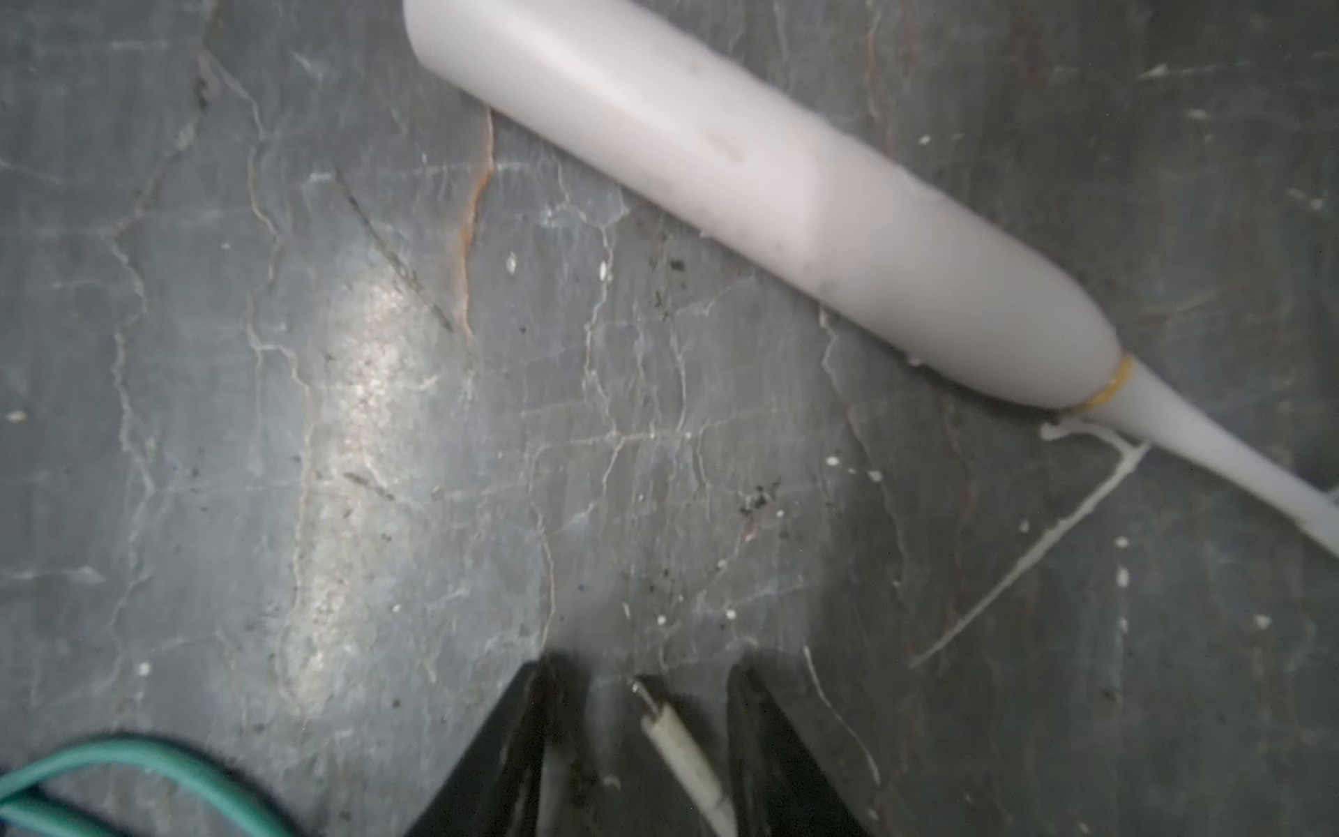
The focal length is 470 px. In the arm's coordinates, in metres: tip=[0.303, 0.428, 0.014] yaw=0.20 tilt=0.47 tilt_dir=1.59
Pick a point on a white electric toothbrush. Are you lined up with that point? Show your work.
White electric toothbrush: at (583, 68)
Spot straight below the gripper: (647, 683)
Gap right in the image ≈ -0.013 m
Gap up in the image ≈ 0.101 m
Image right, in the arm's axes = (cos(yaw), sin(yaw)) = (cos(0.20), sin(0.20)) = (0.980, 0.199)
Image up, in the arm's axes = (-sin(yaw), cos(yaw)) = (-0.199, 0.980)
Move = gap right * image right + gap up * image up = -0.013 * (0.980, 0.199) + 0.101 * (-0.199, 0.980) = (-0.033, 0.096) m
New position = tip + move = (0.303, 0.428) + (-0.033, 0.096) = (0.270, 0.524) m
Length of the move = sqrt((-0.033)^2 + 0.096^2) = 0.102 m
Lined up (within 0.02 m)? 0.102 >= 0.02, so no
